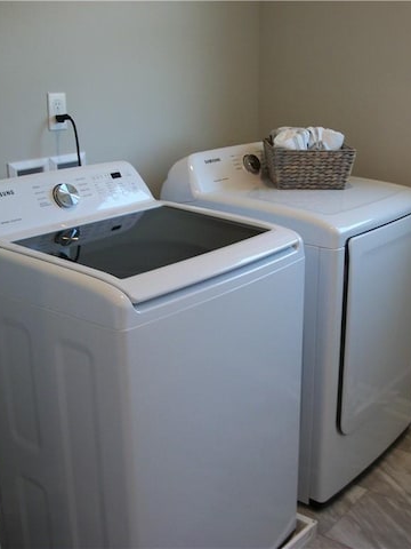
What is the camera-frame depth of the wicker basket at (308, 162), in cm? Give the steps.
Edges: (262, 160), (351, 170)
Actual size parallel to the image plane ≈ 28.9 cm
Size in the image = sqrt((351 - 262)^2 + (170 - 160)^2) = 90 px
Focal length ≈ 720 px
Depth = focal length * actual size / size in the image = 720 * 28.9 / 90 = 231.2 cm
